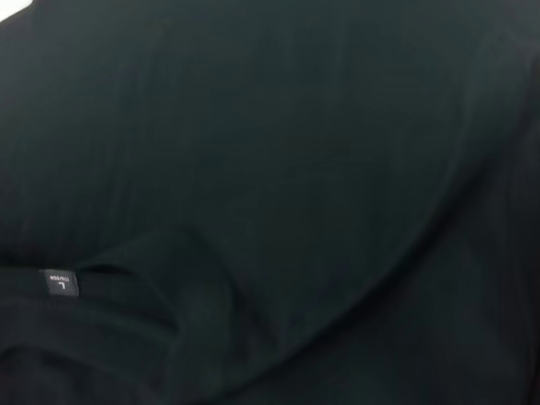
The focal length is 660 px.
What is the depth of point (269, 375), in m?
0.27
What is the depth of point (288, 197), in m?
0.31
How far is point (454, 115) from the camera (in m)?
0.28
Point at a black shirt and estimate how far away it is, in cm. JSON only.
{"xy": [317, 155], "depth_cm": 31.4}
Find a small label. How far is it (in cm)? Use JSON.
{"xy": [62, 284], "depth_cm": 35.4}
